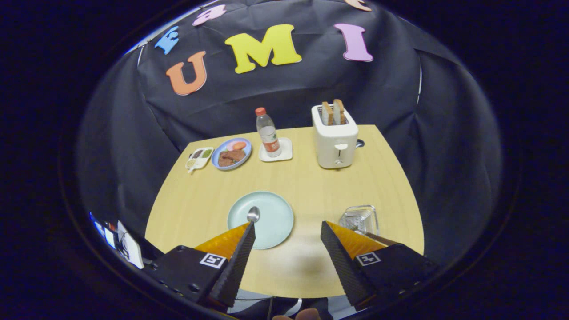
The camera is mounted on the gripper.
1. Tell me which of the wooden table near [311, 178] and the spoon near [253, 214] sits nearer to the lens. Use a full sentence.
Comparing the wooden table near [311, 178] and the spoon near [253, 214], the smaller distance from the camera belongs to the spoon.
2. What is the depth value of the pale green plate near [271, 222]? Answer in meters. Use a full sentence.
The pale green plate near [271, 222] appears at a camera distance of 0.368 meters.
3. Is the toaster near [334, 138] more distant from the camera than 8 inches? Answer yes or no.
Yes
